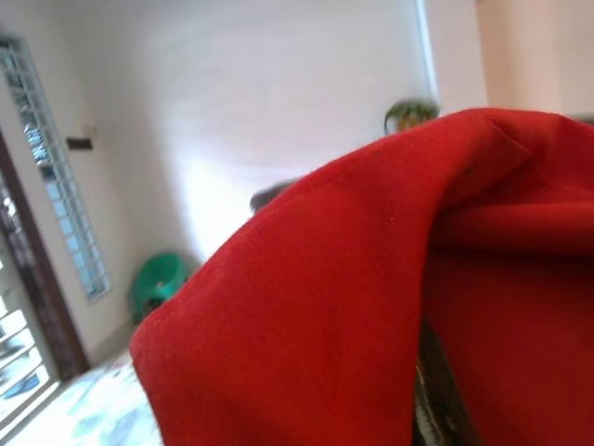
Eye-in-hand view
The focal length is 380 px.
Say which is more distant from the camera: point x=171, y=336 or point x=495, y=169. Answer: Point x=495, y=169
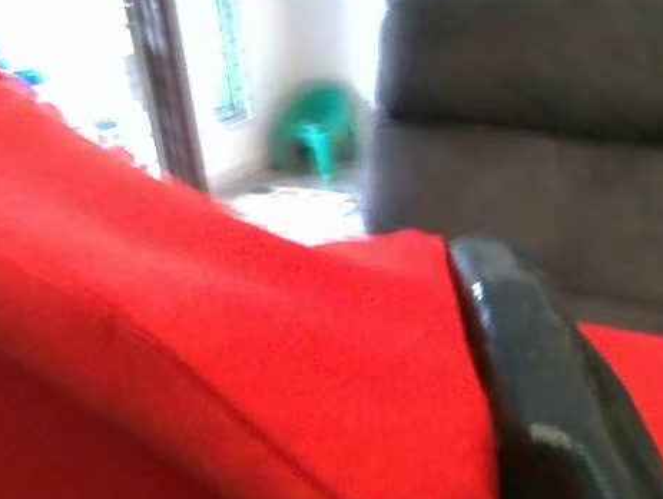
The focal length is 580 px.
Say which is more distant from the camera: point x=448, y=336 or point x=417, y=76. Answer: Point x=417, y=76
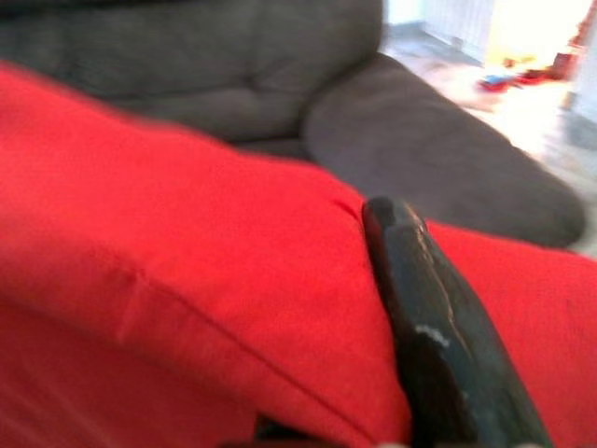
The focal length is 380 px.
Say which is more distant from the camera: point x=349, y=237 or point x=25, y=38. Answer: Point x=25, y=38
